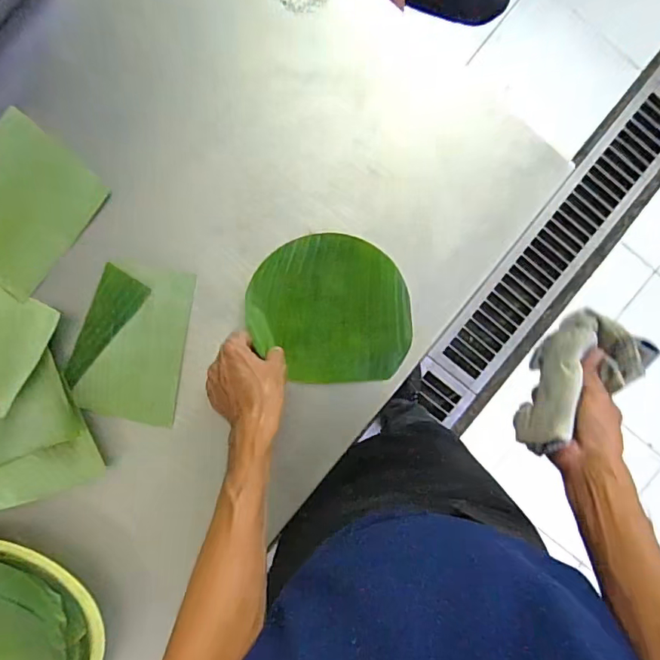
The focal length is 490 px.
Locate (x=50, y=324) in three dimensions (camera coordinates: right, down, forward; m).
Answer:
(-0.321, -0.003, 0.570)

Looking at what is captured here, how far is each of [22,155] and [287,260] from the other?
308 mm

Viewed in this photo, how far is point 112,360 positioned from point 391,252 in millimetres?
350

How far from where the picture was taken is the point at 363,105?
59.2 centimetres

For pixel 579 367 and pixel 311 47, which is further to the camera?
pixel 311 47

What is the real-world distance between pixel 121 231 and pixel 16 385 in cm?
21.4

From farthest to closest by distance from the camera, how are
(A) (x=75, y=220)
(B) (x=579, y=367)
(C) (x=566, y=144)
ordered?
(C) (x=566, y=144), (A) (x=75, y=220), (B) (x=579, y=367)

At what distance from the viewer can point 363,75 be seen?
0.595 m

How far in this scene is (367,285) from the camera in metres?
0.577

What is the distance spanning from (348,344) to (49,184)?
376 millimetres

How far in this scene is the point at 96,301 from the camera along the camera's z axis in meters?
0.574

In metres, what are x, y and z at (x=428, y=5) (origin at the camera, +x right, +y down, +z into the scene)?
(0.243, -0.786, 1.284)

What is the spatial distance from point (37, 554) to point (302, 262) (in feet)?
1.519

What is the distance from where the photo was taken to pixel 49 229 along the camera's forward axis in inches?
22.32

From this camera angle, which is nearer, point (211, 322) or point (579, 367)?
point (579, 367)

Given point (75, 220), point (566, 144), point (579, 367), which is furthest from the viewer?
point (566, 144)

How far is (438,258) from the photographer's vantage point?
58.0 centimetres

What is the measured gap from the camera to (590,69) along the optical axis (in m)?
1.521

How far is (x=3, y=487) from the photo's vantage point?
58.0 cm

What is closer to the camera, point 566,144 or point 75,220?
point 75,220

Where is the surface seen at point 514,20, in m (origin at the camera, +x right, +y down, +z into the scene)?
(0.560, -0.924, 1.575)

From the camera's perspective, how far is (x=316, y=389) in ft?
1.910

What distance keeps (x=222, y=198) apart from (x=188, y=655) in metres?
0.456
